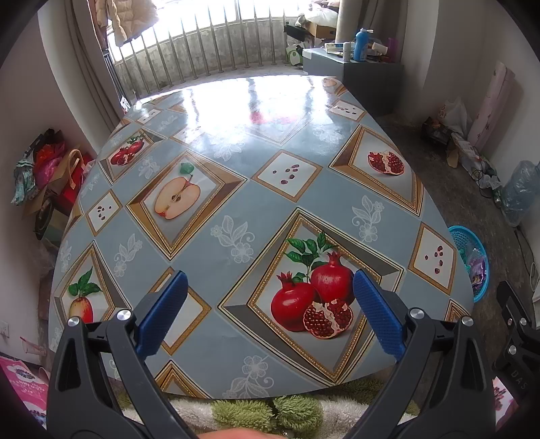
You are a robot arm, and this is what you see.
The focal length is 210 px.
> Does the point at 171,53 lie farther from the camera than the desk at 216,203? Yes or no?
yes
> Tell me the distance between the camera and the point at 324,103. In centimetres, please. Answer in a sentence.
I'd say 36.0 centimetres.
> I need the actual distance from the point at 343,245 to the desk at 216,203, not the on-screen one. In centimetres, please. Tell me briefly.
Straight line: 15.2 centimetres.
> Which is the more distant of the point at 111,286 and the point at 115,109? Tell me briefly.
Farther: the point at 115,109
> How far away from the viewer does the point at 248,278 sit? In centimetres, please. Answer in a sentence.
It's 19.1 centimetres away.
